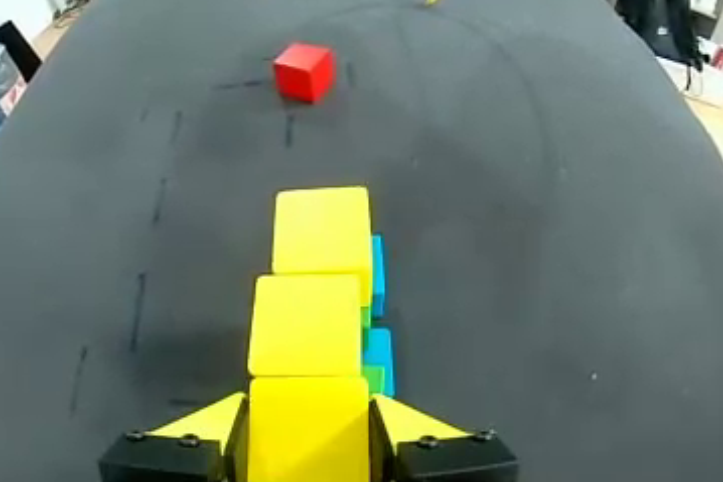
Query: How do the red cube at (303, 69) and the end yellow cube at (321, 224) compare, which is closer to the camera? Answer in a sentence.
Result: Measured from the camera, the closer of the red cube at (303, 69) and the end yellow cube at (321, 224) is the end yellow cube.
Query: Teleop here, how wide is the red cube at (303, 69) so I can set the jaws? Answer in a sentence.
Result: To grasp the red cube at (303, 69), the gripper must open about 1.6 inches.
